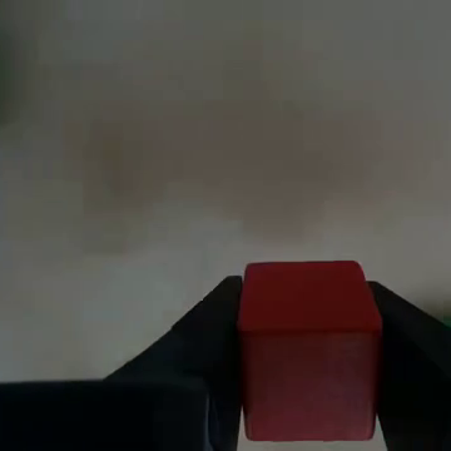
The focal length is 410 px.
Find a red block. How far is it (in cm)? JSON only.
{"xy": [308, 315], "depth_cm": 7.9}
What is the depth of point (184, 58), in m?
0.12
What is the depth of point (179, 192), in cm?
13.4
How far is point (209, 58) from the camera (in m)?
0.12
